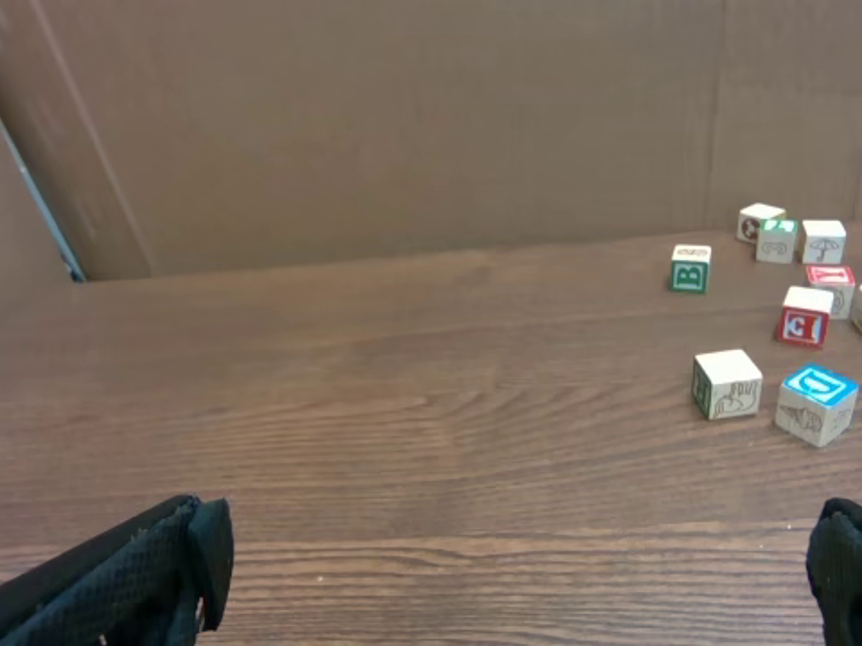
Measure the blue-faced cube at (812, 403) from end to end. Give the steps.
Physical size ≈ 4.0 cm
Edge pixels: (781, 390), (850, 420)
Size in the image = √((850 - 781)² + (420 - 390)²) = 75 px
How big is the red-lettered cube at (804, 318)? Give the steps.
Physical size ≈ 4.0 cm
Edge pixels: (798, 345), (812, 289)
Size in the image = √((812 - 798)² + (345 - 289)²) = 58 px
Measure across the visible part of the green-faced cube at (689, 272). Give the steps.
Physical size ≈ 3.9 cm
Edge pixels: (688, 292), (692, 245)
Size in the image = √((692 - 688)² + (292 - 245)²) = 47 px
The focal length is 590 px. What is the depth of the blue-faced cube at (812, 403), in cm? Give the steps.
Depth = focal length × physical size / size in the image = 590 × 4.0 / 75 = 31.5 cm
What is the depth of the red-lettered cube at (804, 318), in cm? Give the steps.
Depth = focal length × physical size / size in the image = 590 × 4.0 / 58 = 40.7 cm
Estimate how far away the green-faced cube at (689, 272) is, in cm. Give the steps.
Depth = focal length × physical size / size in the image = 590 × 3.9 / 47 = 49.0 cm
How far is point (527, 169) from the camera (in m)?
0.60
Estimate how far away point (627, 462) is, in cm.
33.4
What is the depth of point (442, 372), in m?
0.43
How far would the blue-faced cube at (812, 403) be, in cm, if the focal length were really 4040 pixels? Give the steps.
Depth = focal length × physical size / size in the image = 4040 × 4.0 / 75 = 215.5 cm
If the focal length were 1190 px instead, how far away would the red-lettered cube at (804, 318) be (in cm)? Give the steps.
Depth = focal length × physical size / size in the image = 1190 × 4.0 / 58 = 82.1 cm
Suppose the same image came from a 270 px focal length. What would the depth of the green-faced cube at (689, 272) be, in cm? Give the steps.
Depth = focal length × physical size / size in the image = 270 × 3.9 / 47 = 22.4 cm
